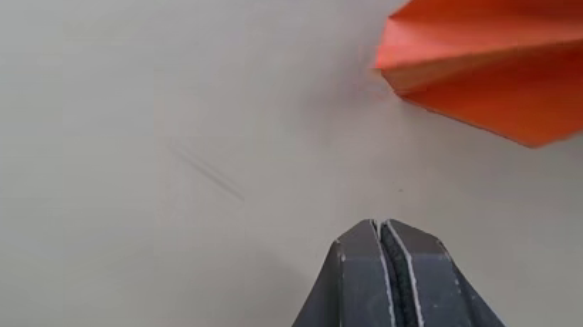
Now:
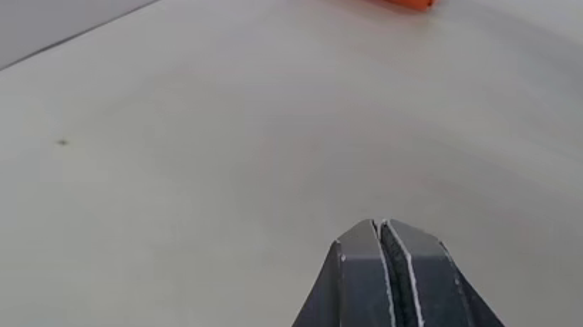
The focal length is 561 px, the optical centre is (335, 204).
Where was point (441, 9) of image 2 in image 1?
out of view
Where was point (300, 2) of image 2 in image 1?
out of view
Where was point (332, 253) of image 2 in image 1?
on the gripper
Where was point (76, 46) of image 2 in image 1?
out of view
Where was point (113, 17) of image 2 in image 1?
out of view
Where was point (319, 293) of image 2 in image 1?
on the gripper
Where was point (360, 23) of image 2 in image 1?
out of view
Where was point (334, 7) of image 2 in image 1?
out of view
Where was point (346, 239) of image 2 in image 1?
on the gripper
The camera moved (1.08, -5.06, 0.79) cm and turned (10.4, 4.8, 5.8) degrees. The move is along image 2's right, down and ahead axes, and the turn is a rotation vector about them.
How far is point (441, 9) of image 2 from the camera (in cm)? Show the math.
Same point in image 1: out of view, so can't triangulate
Depth by eye ~ 41.6 cm
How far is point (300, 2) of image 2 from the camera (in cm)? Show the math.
Same point in image 1: out of view, so can't triangulate
Depth by eye ~ 36.4 cm
